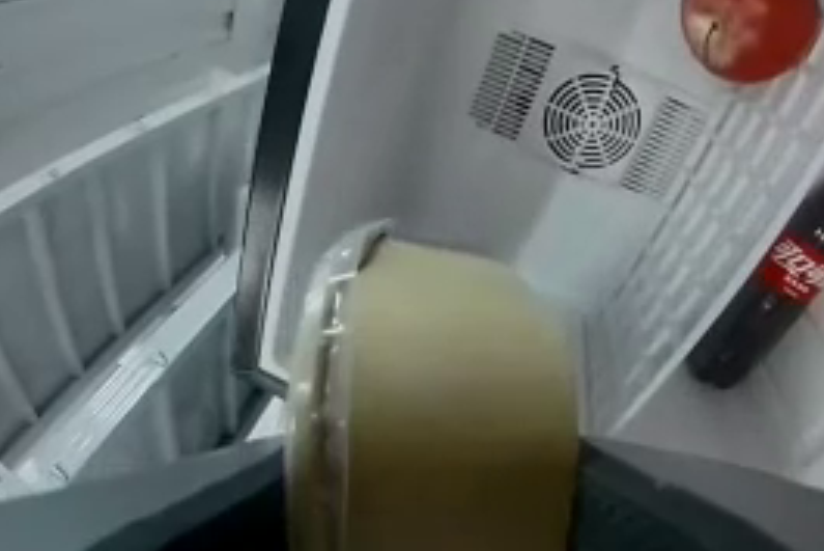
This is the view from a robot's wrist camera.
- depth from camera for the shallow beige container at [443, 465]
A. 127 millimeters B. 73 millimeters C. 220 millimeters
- B
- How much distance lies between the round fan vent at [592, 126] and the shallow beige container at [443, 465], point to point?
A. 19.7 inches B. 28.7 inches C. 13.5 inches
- C
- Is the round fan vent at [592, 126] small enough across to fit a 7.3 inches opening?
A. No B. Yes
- B
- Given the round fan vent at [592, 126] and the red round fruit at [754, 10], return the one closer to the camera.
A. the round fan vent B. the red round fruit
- B
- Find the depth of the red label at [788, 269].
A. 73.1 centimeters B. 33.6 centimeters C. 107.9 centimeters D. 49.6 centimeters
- B
